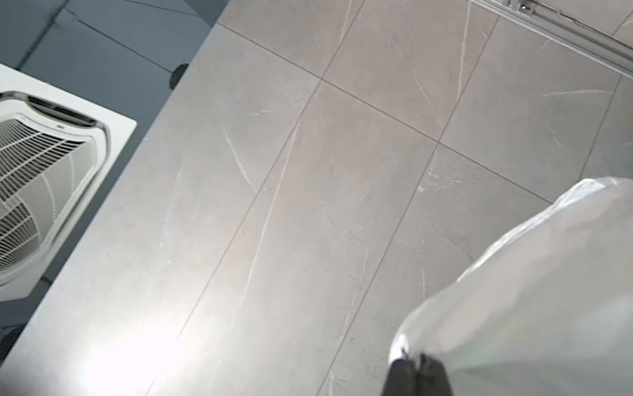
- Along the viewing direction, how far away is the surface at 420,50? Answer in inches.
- 33.4 in
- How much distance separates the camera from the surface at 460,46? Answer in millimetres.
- 832 mm
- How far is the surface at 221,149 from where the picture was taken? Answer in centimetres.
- 91.6 cm
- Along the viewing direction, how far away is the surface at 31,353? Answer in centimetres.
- 97.1 cm
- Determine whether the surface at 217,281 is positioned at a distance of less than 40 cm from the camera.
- no
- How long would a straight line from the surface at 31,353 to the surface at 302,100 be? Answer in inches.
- 23.3 in
